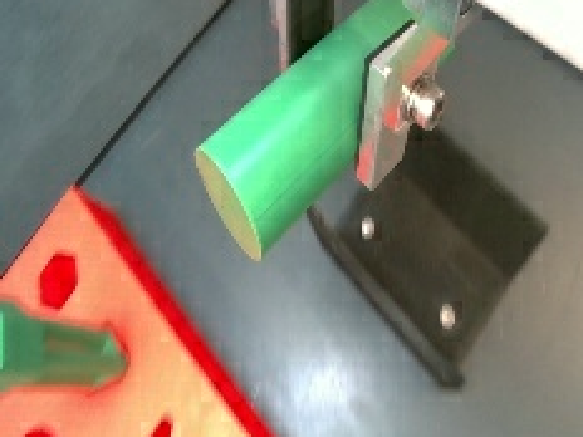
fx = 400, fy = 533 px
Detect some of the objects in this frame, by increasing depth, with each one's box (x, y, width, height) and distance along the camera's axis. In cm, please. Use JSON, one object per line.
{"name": "green plastic peg", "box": [0, 301, 128, 91], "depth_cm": 19.6}
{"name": "black metal bracket", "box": [309, 128, 236, 259], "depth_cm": 29.8}

